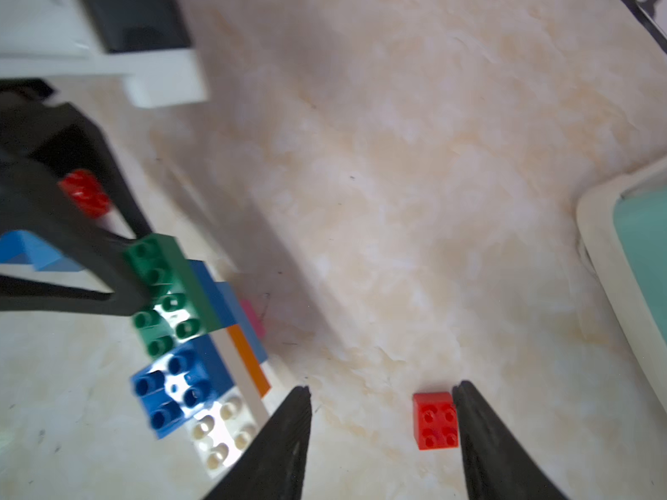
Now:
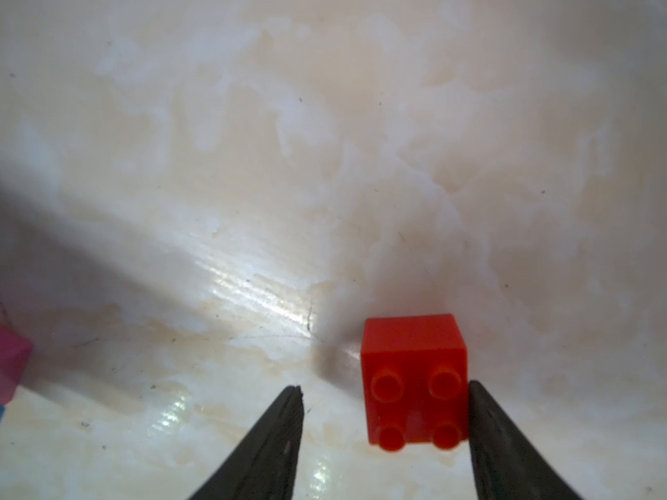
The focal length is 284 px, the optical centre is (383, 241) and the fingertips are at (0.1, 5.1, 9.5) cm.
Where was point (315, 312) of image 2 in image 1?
[394, 373]
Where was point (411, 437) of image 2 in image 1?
[437, 441]
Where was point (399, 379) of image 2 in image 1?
[433, 416]
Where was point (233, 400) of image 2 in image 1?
[339, 399]
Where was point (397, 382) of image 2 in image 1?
[432, 417]
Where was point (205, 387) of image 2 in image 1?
[330, 387]
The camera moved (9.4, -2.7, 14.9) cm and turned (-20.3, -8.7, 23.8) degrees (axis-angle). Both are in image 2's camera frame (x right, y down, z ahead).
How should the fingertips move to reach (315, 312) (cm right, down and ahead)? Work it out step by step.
Same point in image 1: (394, 373)
Lens distortion: small
Corrected for the turn = (394, 373) rotated by (20.3, 8.7, -23.8) degrees = (464, 245)
Parallax in x = 464 - 315 = 149 px
Pixels from centre = 464 - 383 = 81 px
Depth = (focal length * move right - pixels from centre * move ahead) / parallax = (284 * 9.4 - 81 * 14.9) / 149 = (2669.6 - 1206.9) / 149 = 1462.7 / 149 = 9.8 cm
Right of the camera ≈ -2.3 cm
Down from the camera ≈ 2.3 cm
From the fingertips = (right, down, depth) - fingertips = (-2.3, 2.3, 9.8) - (0.1, 5.1, 9.5) = (-2.4, -2.8, 0.3) cm
Between the fingers? no
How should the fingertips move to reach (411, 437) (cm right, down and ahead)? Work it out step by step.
Same point in image 1: (437, 441)
Lens distortion: small, but non-square pixels can throw off triangulation
Depth ≈ 8.8 cm
Right of the camera ≈ 0.9 cm
Down from the camera ≈ 5.7 cm
From the fingertips = (right, down, depth) - fingertips = (0.9, 5.7, 8.8) - (0.1, 5.1, 9.5) = (0.8, 0.6, -0.7) cm
Between the fingers? yes
